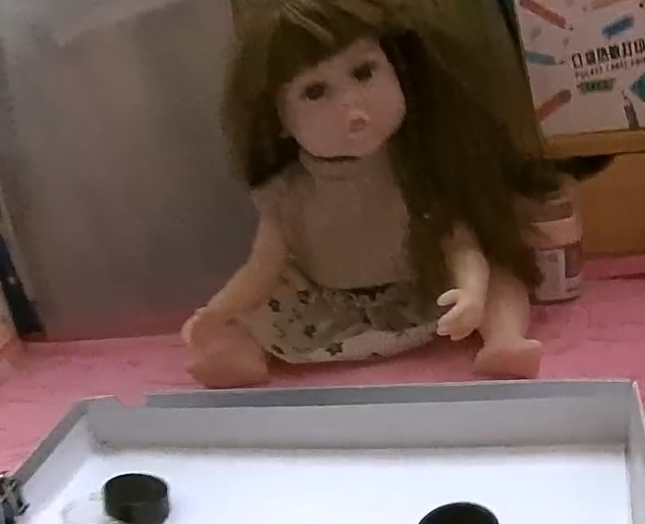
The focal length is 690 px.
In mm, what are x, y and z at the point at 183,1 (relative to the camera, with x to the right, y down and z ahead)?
(-104, -191, 473)

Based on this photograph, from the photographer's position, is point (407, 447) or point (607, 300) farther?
point (607, 300)

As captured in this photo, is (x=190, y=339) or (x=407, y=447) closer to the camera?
(x=407, y=447)

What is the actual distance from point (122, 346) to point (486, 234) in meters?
0.292

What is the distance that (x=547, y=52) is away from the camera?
41.1cm

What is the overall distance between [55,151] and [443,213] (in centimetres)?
33.0

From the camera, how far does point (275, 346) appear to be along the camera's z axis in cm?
42.8

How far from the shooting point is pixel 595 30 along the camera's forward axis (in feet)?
1.306

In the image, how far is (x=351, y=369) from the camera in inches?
15.76

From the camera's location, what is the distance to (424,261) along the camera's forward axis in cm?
39.0

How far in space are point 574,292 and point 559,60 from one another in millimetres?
150

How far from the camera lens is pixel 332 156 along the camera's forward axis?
384mm

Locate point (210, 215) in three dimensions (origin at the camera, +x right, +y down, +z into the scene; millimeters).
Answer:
(-83, -36, 511)

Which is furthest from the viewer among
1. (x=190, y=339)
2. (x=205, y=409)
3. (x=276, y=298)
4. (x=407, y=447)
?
(x=276, y=298)

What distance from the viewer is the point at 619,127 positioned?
0.418 meters

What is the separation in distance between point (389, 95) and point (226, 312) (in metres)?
0.161

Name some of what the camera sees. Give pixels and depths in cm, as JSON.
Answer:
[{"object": "black cap", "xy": [136, 499], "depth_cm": 30.9}, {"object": "shallow white tray", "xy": [362, 408], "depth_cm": 32.2}]

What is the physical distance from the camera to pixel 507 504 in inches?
10.59
